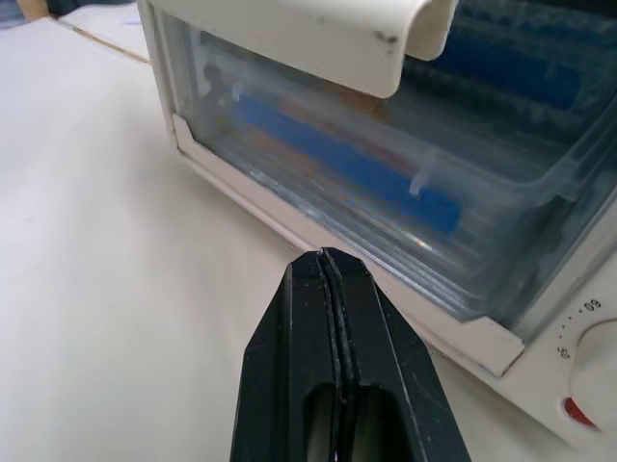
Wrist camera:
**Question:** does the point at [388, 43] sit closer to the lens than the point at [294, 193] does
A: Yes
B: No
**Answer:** A

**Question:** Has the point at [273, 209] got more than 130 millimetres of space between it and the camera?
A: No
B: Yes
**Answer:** B

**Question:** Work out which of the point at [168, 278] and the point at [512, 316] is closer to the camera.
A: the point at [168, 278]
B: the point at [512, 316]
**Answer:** B

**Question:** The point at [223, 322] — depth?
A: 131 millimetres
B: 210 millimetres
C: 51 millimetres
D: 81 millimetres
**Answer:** B

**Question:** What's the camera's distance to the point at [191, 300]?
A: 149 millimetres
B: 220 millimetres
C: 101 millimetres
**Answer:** B

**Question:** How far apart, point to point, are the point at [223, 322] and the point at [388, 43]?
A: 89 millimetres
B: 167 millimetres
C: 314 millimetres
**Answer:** B

